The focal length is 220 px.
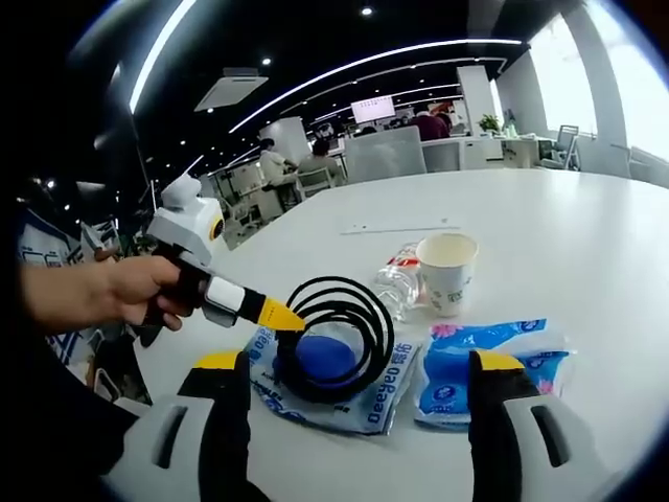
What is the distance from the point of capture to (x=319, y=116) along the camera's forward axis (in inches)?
198.40

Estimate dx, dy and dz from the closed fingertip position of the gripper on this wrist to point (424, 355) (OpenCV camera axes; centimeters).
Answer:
(5.0, 3.1, 4.0)

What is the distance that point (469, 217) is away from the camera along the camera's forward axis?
469 millimetres

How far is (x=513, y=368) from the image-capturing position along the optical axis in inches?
2.66

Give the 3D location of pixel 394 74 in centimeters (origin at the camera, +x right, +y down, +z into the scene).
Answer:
(101.6, -440.7, 401.2)

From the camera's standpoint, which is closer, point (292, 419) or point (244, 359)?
point (244, 359)

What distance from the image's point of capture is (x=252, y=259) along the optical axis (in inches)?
23.60

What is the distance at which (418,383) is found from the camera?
16.5cm

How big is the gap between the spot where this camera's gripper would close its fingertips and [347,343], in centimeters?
13.0

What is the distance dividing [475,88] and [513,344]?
562.7 centimetres

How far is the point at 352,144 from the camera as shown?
1211mm

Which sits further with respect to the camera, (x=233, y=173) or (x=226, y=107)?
(x=233, y=173)

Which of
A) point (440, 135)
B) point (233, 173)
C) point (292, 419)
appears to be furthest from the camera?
point (233, 173)

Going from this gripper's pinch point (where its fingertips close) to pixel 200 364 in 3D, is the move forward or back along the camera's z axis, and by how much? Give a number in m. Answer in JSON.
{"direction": "back", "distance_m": 0.056}

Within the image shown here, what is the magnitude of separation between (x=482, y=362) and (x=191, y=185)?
24.9cm

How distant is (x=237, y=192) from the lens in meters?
4.96

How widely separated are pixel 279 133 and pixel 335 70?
7.388 ft

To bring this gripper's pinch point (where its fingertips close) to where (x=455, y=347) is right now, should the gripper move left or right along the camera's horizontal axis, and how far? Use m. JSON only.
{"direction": "right", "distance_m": 0.077}

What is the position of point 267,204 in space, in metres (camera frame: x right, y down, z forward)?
(-1.673, -0.972, 3.991)

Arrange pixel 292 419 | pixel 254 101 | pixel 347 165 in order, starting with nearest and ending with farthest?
pixel 292 419 < pixel 347 165 < pixel 254 101

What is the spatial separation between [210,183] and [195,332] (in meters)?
5.97

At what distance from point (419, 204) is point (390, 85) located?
19.216ft

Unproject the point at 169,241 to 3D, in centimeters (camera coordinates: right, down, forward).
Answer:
(-16.0, -1.2, 14.3)

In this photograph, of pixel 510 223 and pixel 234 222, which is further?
pixel 234 222

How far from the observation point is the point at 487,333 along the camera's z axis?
0.596 ft

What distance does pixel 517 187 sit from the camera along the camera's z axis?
22.20 inches

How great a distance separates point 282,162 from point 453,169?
289.4 centimetres
